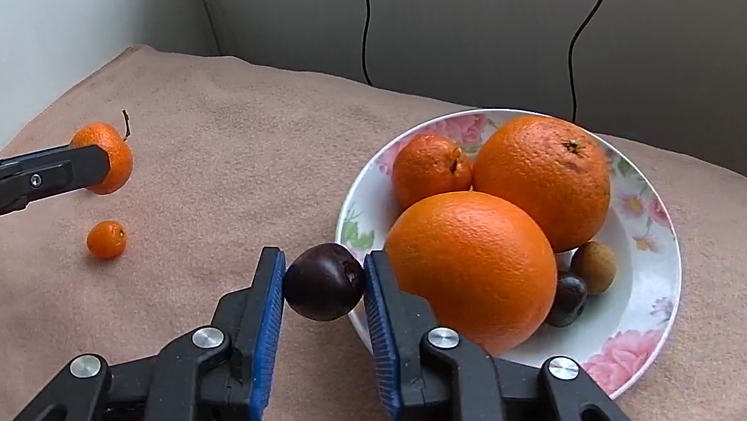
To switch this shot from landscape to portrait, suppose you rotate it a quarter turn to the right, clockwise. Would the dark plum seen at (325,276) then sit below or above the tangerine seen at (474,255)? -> Above.
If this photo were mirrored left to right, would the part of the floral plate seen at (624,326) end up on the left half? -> Yes.
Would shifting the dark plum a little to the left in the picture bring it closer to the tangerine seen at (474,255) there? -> No.
